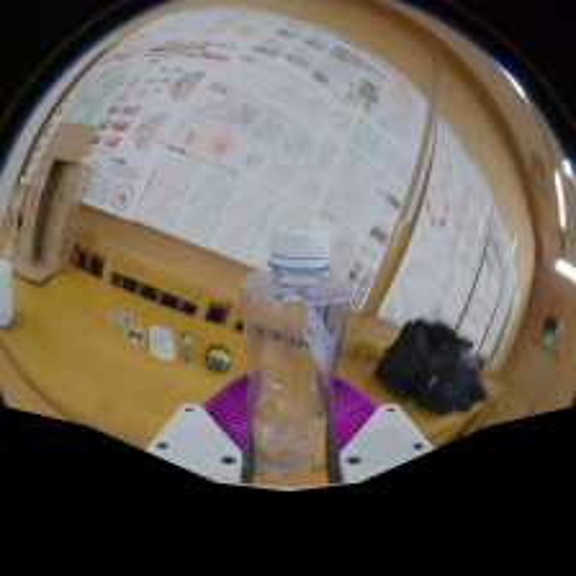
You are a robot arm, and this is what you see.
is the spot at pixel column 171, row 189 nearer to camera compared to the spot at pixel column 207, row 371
No.

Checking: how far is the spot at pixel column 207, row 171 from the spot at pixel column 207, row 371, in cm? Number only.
52

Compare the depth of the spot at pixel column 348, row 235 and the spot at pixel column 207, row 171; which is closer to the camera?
spot at pixel column 207, row 171

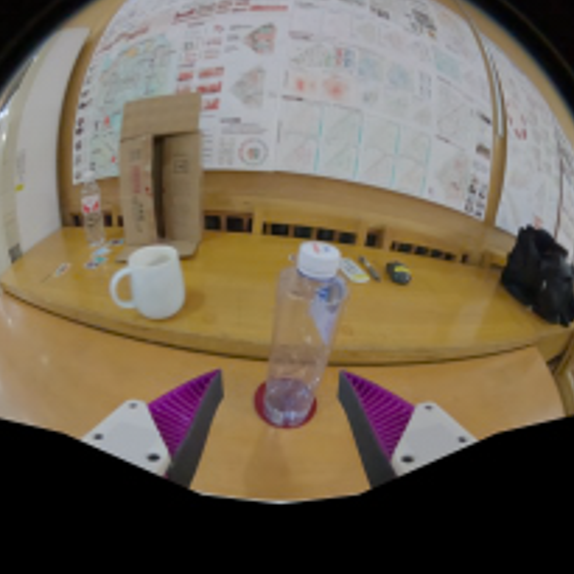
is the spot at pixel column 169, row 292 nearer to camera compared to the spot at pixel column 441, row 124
Yes.

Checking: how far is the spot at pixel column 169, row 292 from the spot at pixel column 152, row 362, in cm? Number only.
12

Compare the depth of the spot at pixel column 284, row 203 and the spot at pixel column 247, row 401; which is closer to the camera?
spot at pixel column 247, row 401

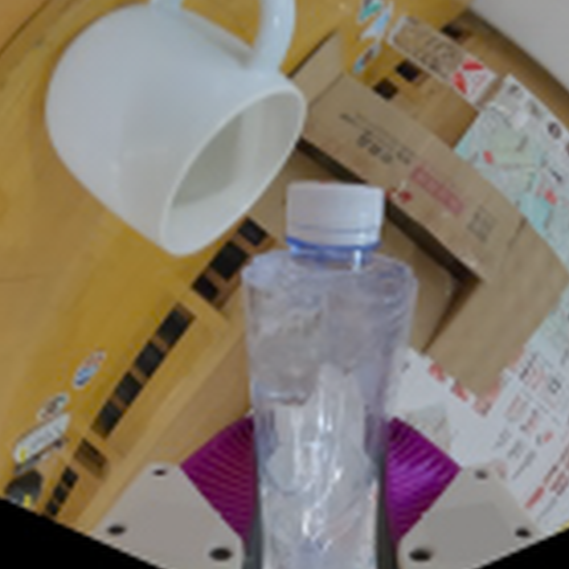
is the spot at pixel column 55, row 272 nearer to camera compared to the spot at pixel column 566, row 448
Yes.

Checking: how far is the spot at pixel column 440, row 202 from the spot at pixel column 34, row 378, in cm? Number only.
47

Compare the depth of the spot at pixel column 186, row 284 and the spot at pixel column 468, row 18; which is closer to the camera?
spot at pixel column 186, row 284

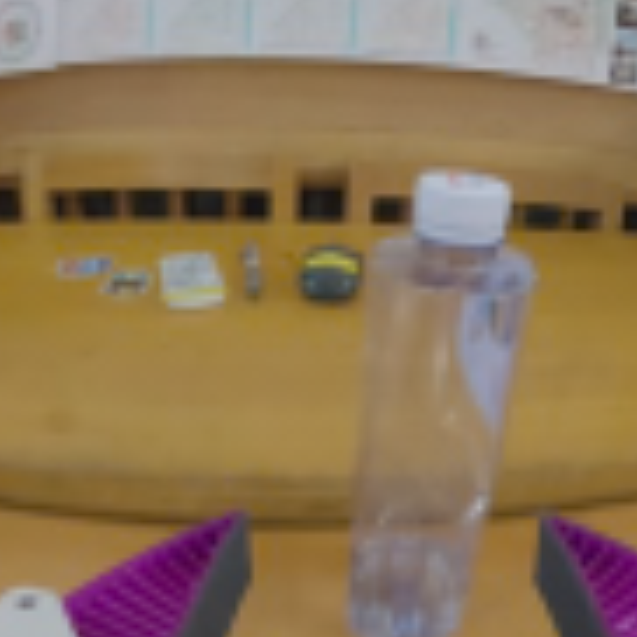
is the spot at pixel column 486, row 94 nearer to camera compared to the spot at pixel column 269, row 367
No.

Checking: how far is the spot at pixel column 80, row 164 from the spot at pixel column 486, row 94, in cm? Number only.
53

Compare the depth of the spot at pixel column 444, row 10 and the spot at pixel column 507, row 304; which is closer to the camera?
spot at pixel column 507, row 304

